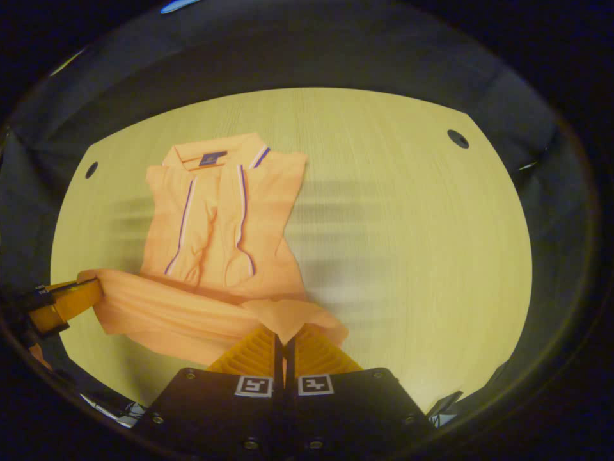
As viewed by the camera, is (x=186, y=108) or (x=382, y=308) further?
(x=186, y=108)

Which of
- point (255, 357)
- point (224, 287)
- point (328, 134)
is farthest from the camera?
point (328, 134)

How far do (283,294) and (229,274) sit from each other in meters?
0.063

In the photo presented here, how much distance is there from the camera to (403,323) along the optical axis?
20.0 cm

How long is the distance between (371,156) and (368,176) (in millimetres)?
44

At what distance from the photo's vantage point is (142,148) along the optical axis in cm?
28.1

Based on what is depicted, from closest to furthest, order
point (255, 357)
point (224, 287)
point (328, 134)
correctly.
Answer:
point (255, 357) < point (224, 287) < point (328, 134)

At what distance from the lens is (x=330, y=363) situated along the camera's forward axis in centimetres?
7.7

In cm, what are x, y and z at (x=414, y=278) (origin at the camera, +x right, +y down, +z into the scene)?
(13.2, 6.4, 21.8)

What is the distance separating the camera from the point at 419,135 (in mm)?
303

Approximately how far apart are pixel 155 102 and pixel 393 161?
0.564 meters

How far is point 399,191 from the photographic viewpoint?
0.845 ft

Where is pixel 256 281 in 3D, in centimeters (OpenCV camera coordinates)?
(-5.3, 6.1, 20.4)

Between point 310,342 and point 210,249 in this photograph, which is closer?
point 310,342

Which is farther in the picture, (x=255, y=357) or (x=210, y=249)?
(x=210, y=249)

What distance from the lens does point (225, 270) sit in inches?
8.12

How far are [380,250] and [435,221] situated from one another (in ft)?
0.336

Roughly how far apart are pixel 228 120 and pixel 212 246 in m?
0.258

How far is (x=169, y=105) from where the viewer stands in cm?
34.3

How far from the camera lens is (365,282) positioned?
216 mm

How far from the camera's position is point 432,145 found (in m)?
0.296

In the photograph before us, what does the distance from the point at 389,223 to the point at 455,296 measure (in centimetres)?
15.0

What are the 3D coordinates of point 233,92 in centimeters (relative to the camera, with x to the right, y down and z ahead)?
(-16.8, -39.3, 37.7)
